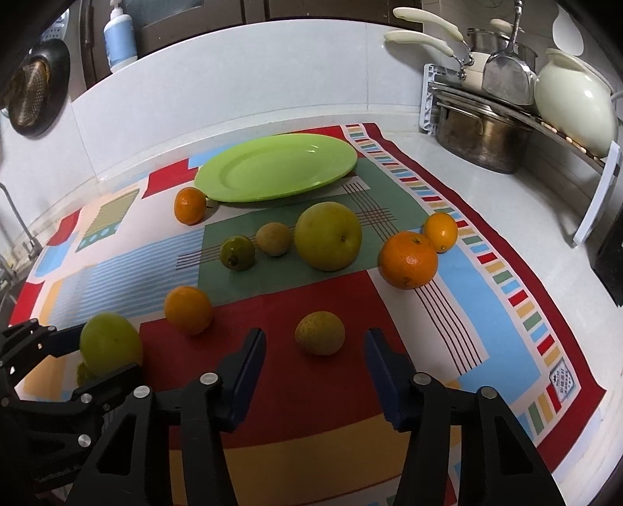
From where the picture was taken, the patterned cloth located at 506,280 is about 162 millimeters away.
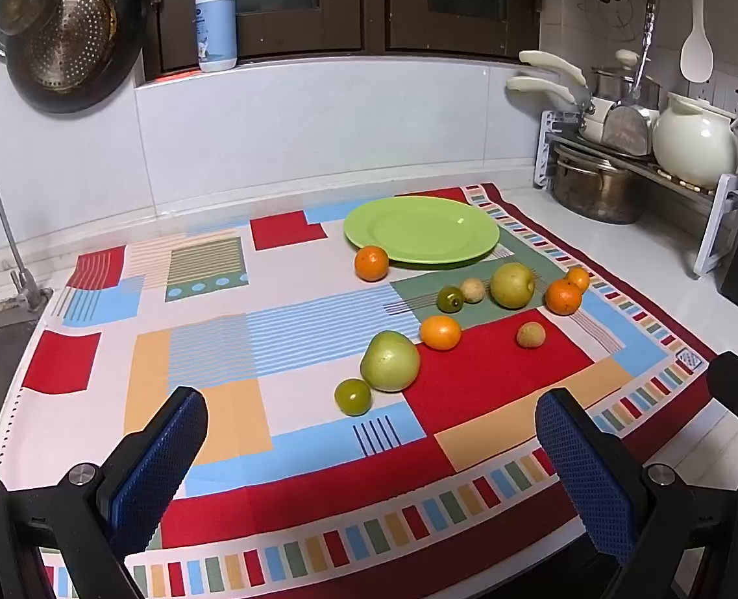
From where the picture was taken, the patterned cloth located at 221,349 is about 372 millimeters away.
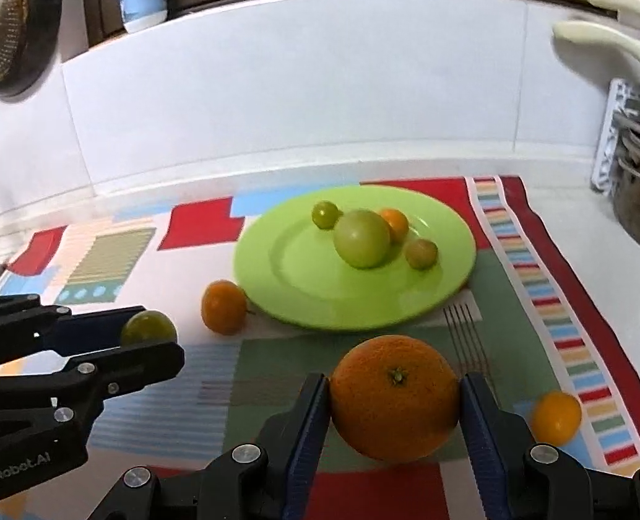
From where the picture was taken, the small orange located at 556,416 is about 171 millimeters away.
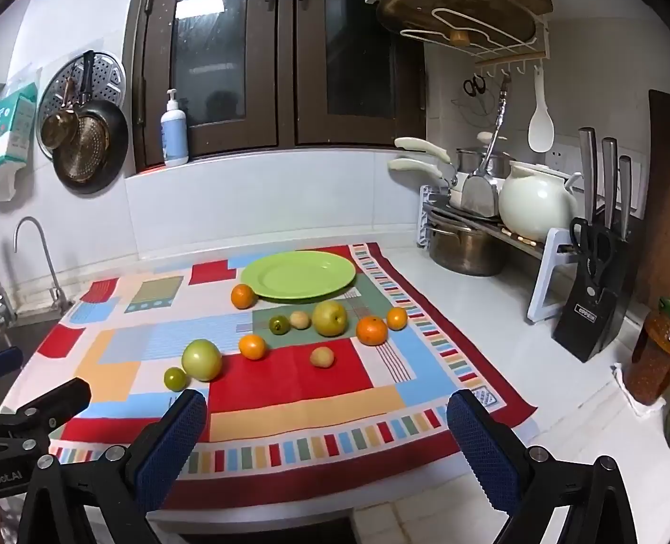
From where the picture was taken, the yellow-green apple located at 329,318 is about 380 millimeters away.
